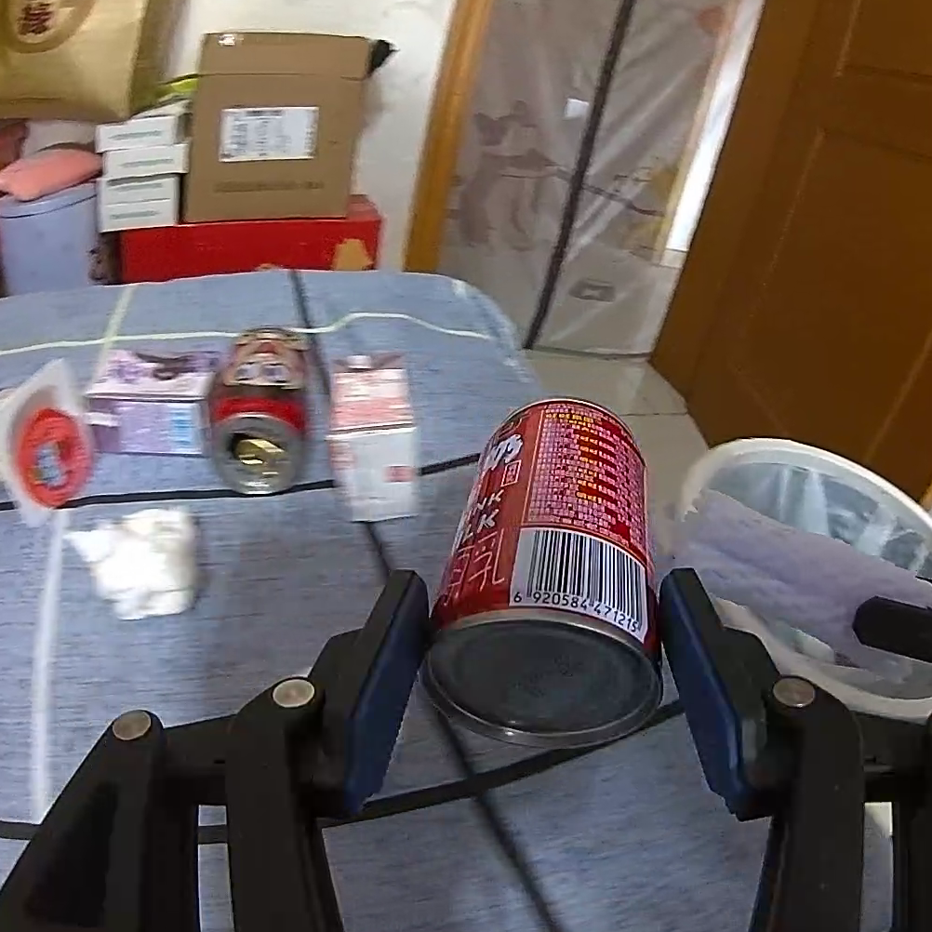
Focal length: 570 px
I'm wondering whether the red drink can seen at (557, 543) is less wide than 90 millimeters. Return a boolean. true
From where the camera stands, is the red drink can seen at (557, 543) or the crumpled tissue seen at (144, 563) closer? Of the red drink can seen at (557, 543) and the crumpled tissue seen at (144, 563), the shallower in depth is the red drink can.
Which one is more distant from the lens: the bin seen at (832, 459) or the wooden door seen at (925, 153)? When the bin seen at (832, 459) and the wooden door seen at (925, 153) are compared by camera distance, the farther is the wooden door.
